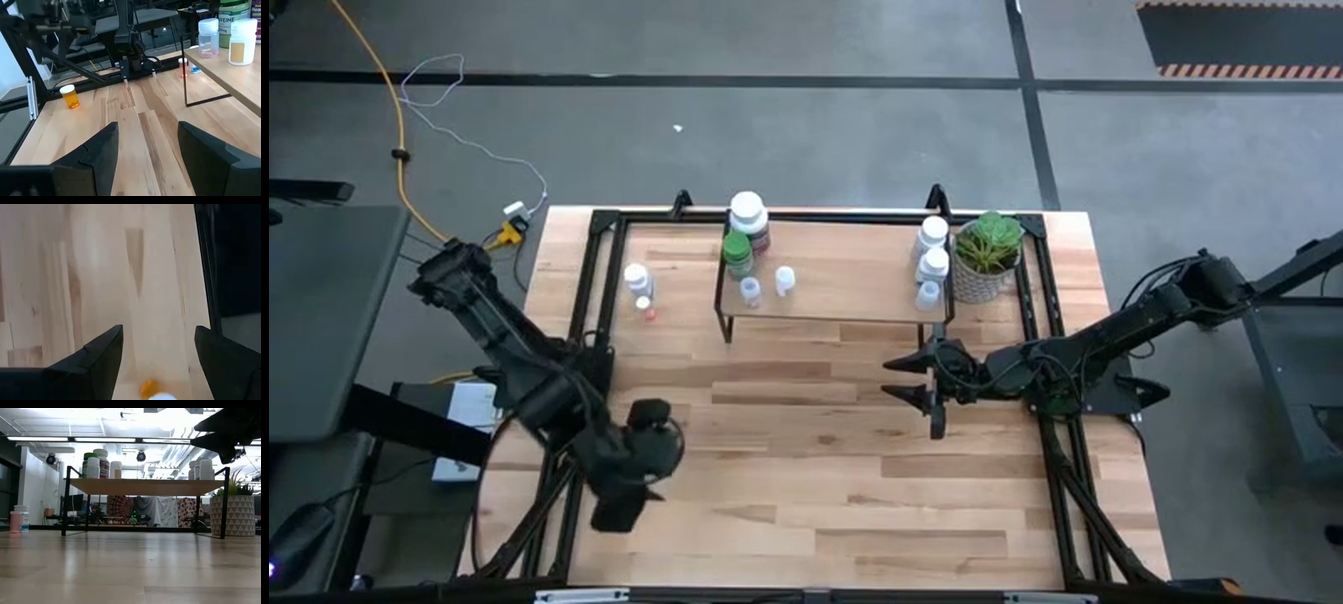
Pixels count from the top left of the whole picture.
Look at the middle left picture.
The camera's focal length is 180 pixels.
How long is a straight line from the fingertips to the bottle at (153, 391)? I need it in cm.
Around 20.9 centimetres to the bottle at (153, 391).
